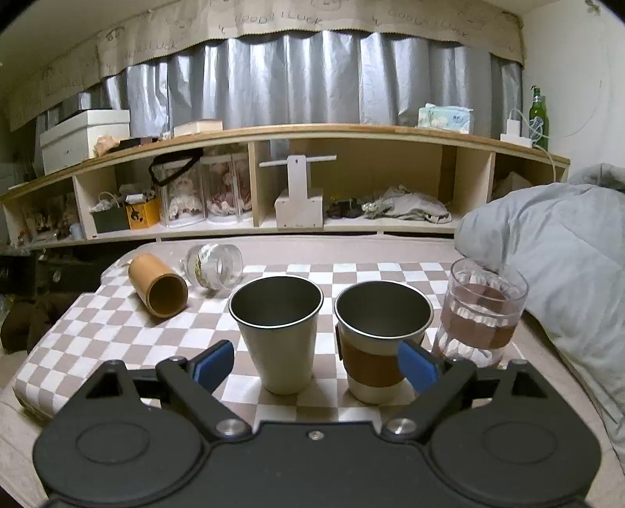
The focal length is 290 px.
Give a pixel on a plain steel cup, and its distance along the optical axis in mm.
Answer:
(278, 332), 222 mm

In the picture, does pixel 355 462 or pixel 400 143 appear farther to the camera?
pixel 400 143

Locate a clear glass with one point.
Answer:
(483, 313)

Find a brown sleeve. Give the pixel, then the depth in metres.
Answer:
(371, 367), 0.229 metres

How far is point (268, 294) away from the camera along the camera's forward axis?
283 millimetres

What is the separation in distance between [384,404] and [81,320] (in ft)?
1.580

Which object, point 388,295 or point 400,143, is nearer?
point 388,295

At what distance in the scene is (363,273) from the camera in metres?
0.487

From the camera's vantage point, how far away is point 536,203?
20.22 inches

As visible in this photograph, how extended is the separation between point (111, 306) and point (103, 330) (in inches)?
2.70

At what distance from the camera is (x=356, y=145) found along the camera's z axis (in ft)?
3.040

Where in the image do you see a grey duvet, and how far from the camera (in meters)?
(566, 254), 0.380 meters

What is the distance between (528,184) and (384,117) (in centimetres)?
59.2

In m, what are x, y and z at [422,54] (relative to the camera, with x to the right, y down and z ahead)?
(0.387, -0.811, 0.815)

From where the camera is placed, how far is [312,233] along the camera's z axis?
0.807m

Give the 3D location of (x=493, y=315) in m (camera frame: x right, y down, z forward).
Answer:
(0.141, 0.036, 0.201)

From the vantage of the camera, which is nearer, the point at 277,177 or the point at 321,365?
the point at 321,365

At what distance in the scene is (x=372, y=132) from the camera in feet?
2.242

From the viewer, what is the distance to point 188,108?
0.944 metres

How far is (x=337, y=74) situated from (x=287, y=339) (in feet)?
3.250

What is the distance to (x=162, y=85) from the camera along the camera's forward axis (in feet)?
2.896
